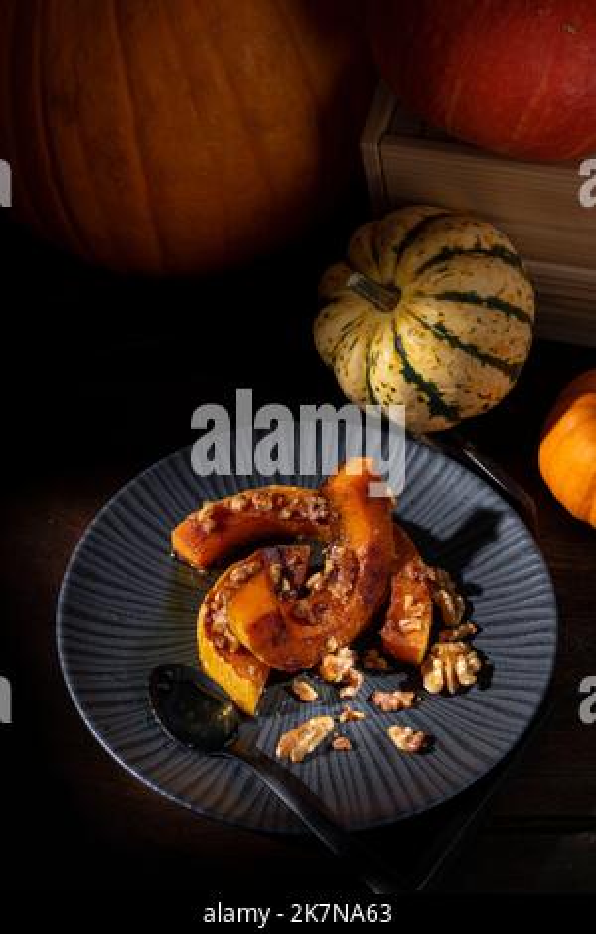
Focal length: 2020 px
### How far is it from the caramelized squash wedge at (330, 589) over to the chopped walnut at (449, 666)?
7.5cm

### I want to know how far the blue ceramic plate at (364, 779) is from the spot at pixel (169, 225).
36.7cm

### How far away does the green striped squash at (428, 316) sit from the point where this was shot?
110.6cm

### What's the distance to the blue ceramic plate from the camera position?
100.0cm

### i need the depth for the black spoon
101.0cm

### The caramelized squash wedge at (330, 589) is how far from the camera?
105.4cm

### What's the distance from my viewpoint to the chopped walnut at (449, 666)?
103.5cm

